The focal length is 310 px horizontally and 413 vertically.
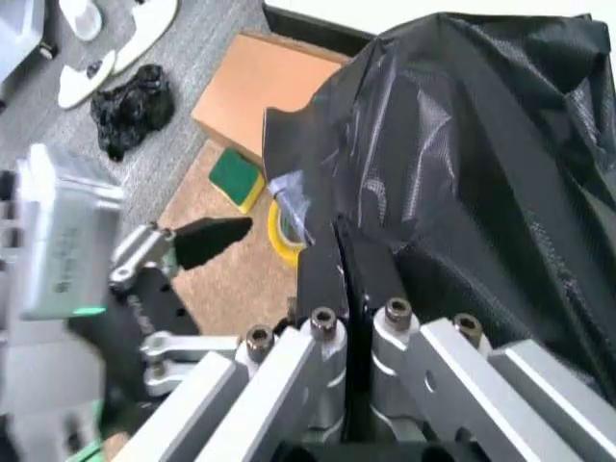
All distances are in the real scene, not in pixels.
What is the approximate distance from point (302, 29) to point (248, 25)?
20.4 cm

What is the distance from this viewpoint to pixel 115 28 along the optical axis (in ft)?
3.470

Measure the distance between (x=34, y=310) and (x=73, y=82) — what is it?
116.3 cm

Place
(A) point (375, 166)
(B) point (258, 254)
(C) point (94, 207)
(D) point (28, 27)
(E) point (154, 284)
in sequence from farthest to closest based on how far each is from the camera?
(D) point (28, 27) > (B) point (258, 254) > (E) point (154, 284) > (A) point (375, 166) > (C) point (94, 207)

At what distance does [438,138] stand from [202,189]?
607 mm

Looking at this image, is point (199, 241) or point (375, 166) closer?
point (375, 166)

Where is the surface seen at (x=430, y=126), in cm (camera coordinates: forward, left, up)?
(13.5, -5.4, 3.5)

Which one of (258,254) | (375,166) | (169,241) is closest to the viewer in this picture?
(375,166)

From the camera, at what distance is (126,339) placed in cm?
14.2

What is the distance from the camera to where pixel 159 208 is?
703mm

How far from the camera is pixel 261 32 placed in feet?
2.583

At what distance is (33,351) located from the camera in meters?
0.115

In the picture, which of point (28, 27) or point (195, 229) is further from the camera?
point (28, 27)

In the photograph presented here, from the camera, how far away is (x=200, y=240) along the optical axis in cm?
23.2

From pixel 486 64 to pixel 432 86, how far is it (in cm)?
2.9

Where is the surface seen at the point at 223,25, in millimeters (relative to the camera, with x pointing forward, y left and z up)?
(852, 224, 428)

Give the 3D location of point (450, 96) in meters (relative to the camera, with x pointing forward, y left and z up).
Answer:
(0.138, -0.064, 0.046)

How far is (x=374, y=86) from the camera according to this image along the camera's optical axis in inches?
5.84

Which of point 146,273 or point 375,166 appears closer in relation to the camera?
point 375,166

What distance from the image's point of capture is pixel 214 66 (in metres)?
0.808

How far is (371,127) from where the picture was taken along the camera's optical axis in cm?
14.3

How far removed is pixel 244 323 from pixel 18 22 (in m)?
1.296

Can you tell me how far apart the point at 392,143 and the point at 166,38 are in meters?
1.003
